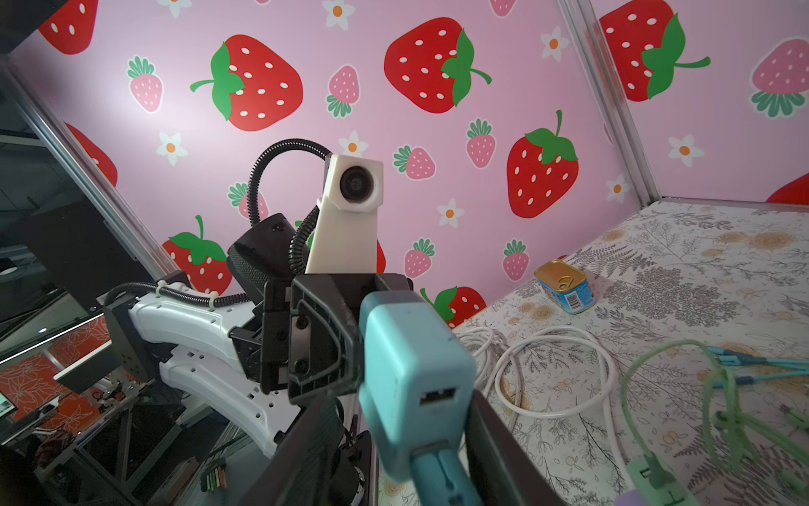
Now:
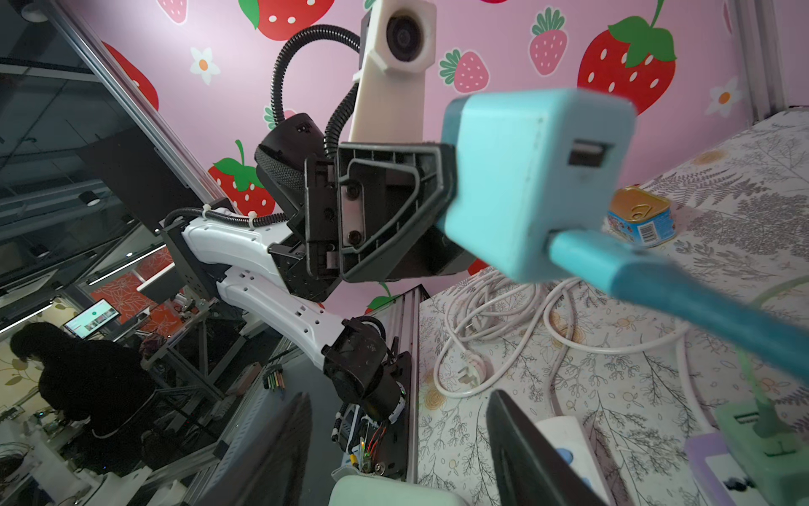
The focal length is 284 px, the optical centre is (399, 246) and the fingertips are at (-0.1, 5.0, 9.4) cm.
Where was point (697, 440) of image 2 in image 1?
[623, 499]
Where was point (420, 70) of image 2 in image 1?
[370, 209]
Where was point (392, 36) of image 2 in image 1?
[345, 183]
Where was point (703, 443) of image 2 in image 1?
[627, 500]
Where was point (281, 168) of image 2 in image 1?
[252, 270]
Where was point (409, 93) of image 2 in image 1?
[362, 224]
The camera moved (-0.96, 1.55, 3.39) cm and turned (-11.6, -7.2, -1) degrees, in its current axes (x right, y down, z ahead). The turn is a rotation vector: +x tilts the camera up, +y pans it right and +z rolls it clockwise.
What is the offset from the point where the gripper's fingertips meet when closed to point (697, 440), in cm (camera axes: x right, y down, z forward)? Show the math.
In image 1: (623, 499)
Lens distortion: small
Corrected for the turn = (623, 499) rotated by (11.6, 7.2, 1) degrees = (643, 434)
Shift in x = 643 − 697 = -54 px
Pixels from centre = 643 − 399 = 244 px
Depth = (focal length × move right − pixels from centre × move ahead) / shift = (284 × (-0.96) − 244 × 3.39) / (-54) = (-272.64 − 827.16) / (-54) = -1099.8 / (-54) = 20.4 cm
Right of the camera ≈ 21.4 cm
Down from the camera ≈ 13.1 cm
Offset = (right, down, depth) − fingertips = (21.4, 13.1, 20.4) − (-0.1, 5.0, 9.4) = (21.5, 8.1, 11.0) cm
Would the fingertips close on that exact spot? no
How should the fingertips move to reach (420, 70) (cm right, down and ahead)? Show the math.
In image 1: (370, 209)
Lens distortion: small, but non-square pixels can throw off triangulation
Depth by eye ≈ 16.0 cm
Right of the camera ≈ 1.2 cm
Down from the camera ≈ -9.3 cm
Offset = (right, down, depth) − fingertips = (1.2, -9.3, 16.0) − (-0.1, 5.0, 9.4) = (1.3, -14.3, 6.6) cm
Would the fingertips close on that exact spot? no
